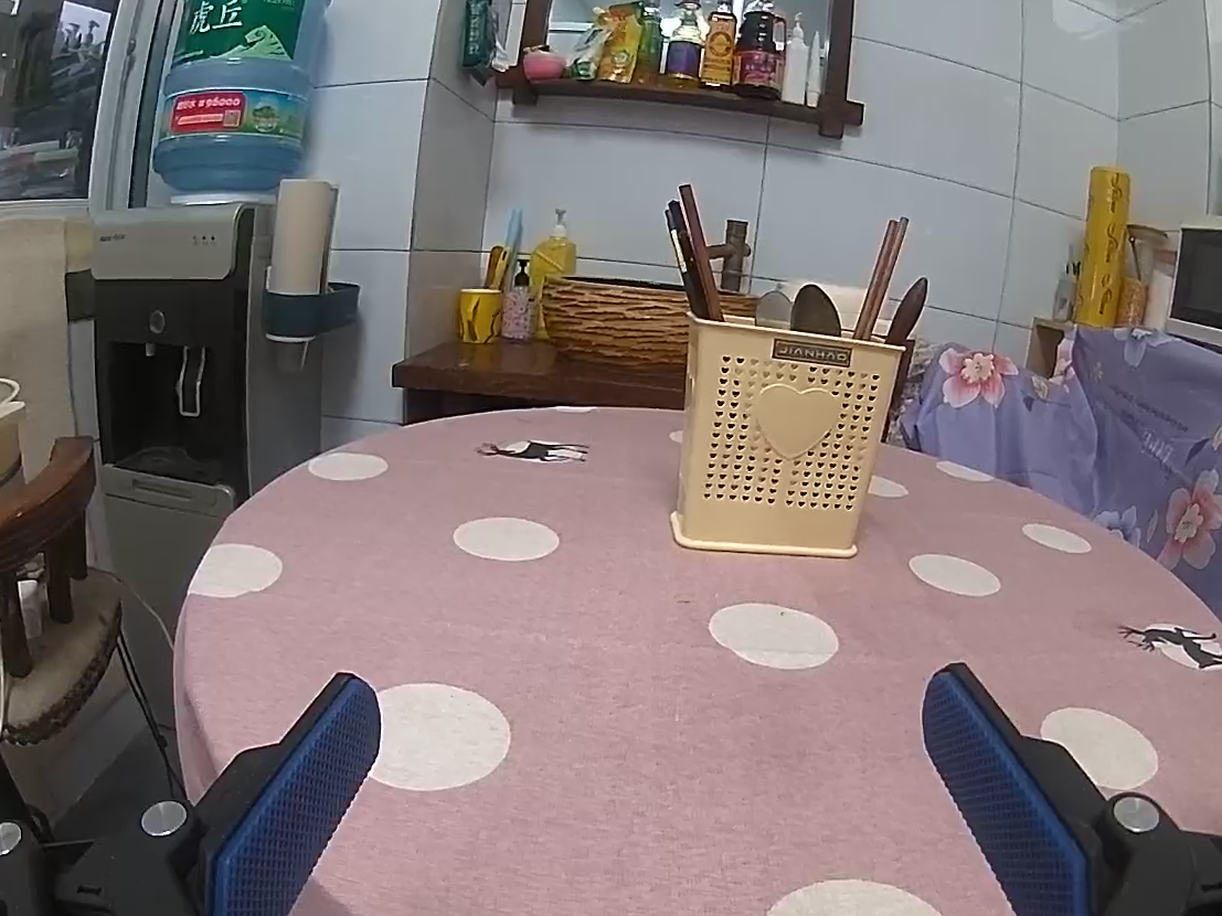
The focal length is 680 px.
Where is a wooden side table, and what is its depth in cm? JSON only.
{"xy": [538, 375], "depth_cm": 101.9}
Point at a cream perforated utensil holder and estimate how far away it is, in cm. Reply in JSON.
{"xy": [786, 435], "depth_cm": 43.9}
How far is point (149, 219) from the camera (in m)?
0.727
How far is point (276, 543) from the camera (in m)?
0.391
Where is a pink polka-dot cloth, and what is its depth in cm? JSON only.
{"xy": [628, 734], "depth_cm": 27.1}
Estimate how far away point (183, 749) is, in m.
0.238
